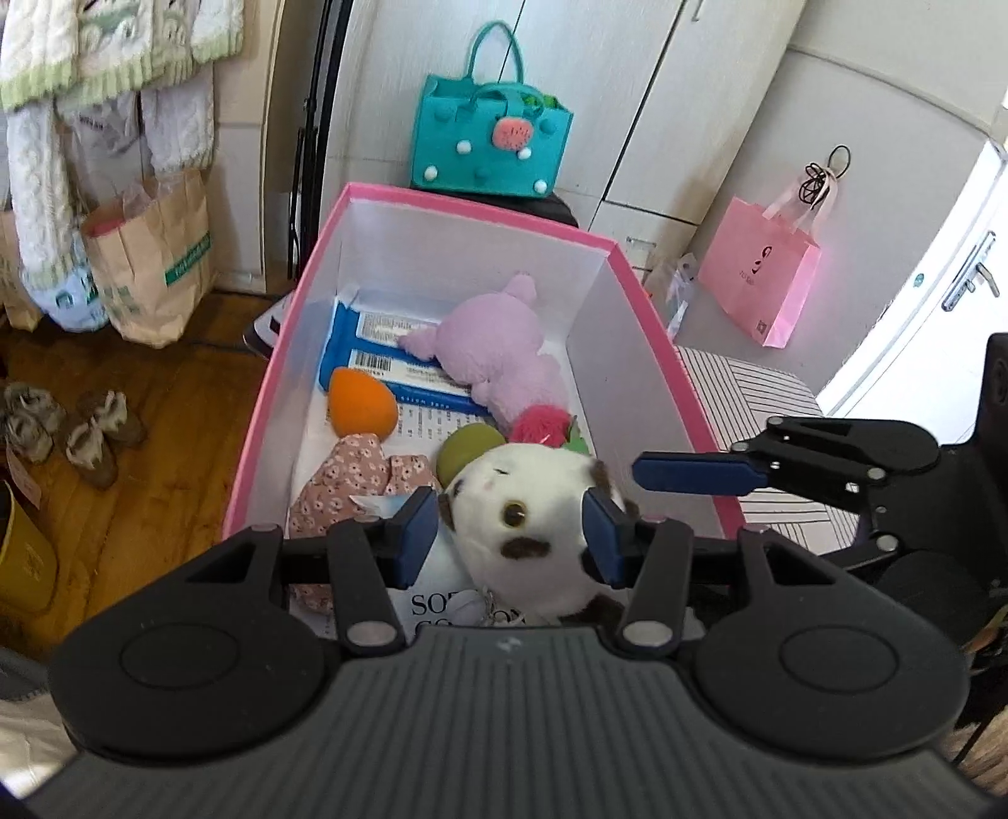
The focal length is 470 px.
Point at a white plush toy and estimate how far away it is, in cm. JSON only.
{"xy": [512, 507], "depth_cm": 16.9}
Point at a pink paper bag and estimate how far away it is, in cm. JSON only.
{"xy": [761, 263], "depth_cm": 91.0}
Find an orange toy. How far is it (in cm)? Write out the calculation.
Pixel: (362, 405)
Endpoints: (328, 401), (397, 405)
Apparent span = sqrt((397 - 328)**2 + (405 - 401)**2) = 69 px
True span ~ 4.0 cm
Depth = focal length * true span / apparent span = 470 * 4.0 / 69 = 27.2 cm
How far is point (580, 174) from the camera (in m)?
1.037
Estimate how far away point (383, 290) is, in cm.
33.5
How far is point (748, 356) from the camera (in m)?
1.026
